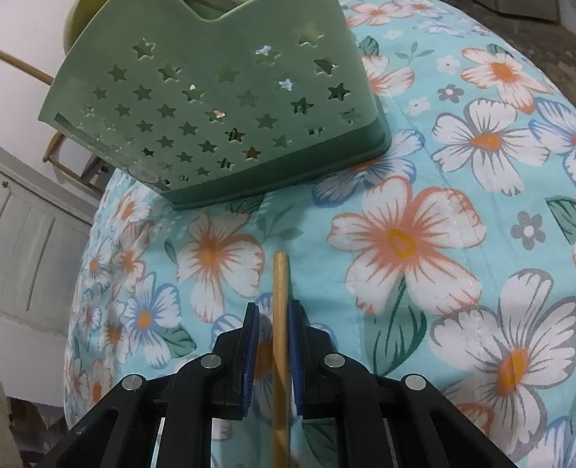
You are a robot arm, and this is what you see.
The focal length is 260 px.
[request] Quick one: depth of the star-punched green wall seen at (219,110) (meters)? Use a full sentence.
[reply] The range from the camera to the star-punched green wall seen at (219,110) is 0.11 m.
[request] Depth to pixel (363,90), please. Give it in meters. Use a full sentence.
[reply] Along the camera's viewing axis, pixel (363,90) is 0.10 m out.
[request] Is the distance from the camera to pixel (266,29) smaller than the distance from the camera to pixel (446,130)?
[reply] yes
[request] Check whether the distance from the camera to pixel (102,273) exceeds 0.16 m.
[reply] yes
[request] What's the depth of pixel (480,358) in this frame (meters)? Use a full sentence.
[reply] Pixel (480,358) has a depth from the camera of 0.07 m.
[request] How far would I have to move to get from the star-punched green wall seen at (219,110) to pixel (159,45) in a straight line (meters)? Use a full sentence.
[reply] The star-punched green wall seen at (219,110) and pixel (159,45) sit about 0.04 m from each other.
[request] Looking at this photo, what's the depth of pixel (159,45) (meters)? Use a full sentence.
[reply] From the viewpoint of this photo, pixel (159,45) is 0.07 m away.
